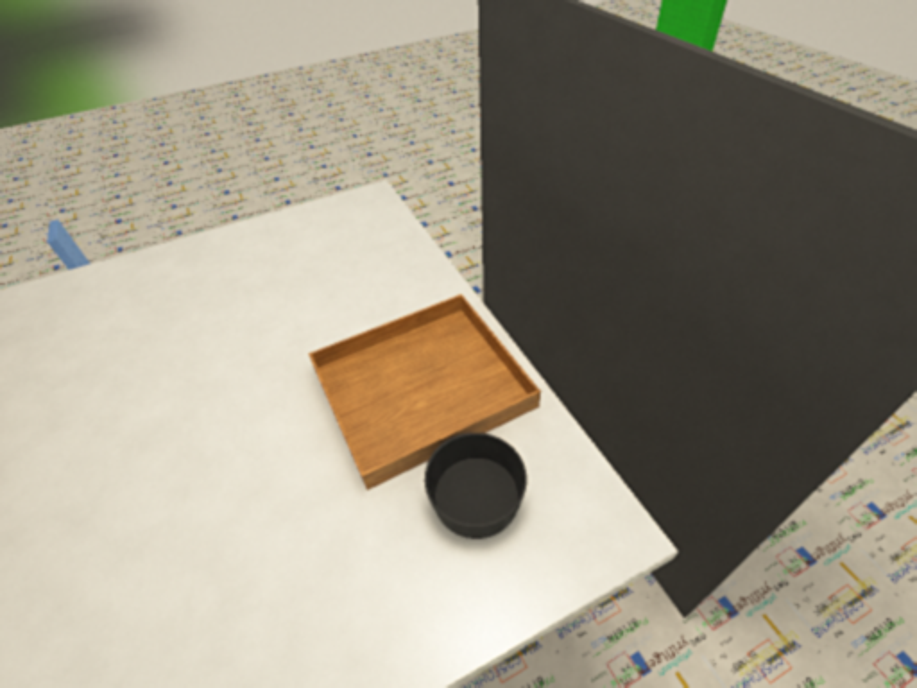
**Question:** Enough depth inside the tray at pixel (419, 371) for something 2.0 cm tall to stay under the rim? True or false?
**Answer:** True

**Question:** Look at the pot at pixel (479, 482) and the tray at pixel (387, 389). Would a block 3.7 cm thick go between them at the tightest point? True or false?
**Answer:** False

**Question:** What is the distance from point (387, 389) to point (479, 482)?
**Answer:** 24.7 cm

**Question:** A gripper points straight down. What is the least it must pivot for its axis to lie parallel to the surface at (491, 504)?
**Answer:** 90 degrees

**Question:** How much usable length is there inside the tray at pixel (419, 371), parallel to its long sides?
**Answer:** 31.1 cm

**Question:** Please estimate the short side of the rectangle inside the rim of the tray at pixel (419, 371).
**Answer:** 27.5 cm

